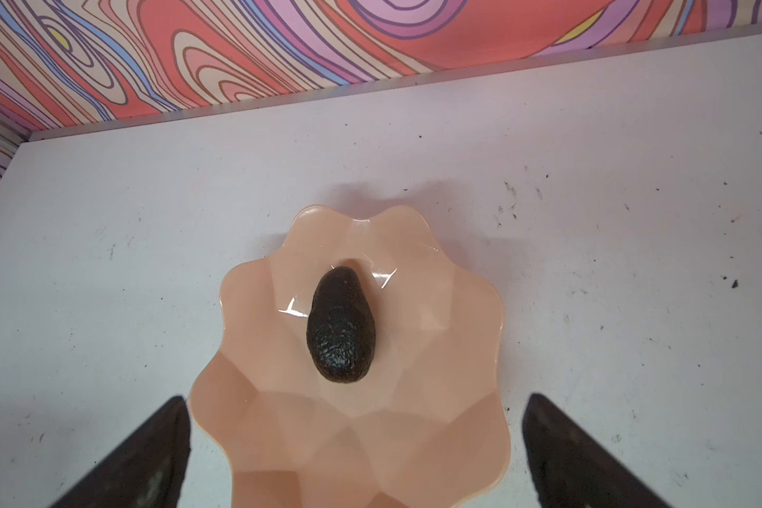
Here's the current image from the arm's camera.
Which side of the frame should the fruit bowl at column 376, row 452 be slid toward to align with the gripper?
left
Toward the avocado at column 341, row 323, how far does the fruit bowl at column 376, row 452 need to go in each camera direction: left/right, up/down, forward/back? Give it in mm. Positive means right and up and forward.
[-29, 95, 7]
